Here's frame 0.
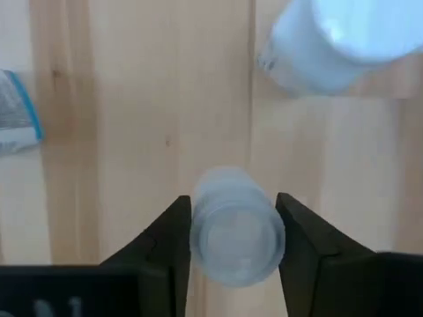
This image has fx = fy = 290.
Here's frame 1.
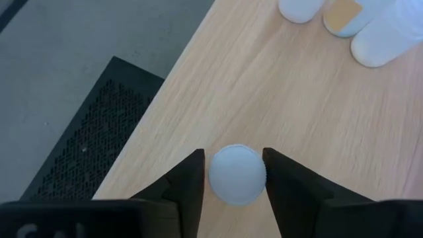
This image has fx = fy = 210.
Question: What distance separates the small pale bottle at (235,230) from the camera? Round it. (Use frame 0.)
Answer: approx. 9 centimeters

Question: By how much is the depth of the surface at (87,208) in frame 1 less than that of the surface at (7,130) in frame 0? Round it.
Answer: 12 centimeters

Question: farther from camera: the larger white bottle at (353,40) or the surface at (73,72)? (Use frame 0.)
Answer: the surface at (73,72)

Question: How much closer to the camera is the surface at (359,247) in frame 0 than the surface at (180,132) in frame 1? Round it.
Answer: 9 centimeters

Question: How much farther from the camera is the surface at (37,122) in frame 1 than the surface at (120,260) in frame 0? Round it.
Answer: 102 centimeters

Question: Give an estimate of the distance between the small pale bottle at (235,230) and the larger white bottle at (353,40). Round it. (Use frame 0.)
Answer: approx. 7 centimeters

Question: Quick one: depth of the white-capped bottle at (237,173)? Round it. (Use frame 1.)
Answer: approx. 9 centimeters

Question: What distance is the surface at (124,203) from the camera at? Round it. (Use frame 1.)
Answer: approx. 4 centimeters

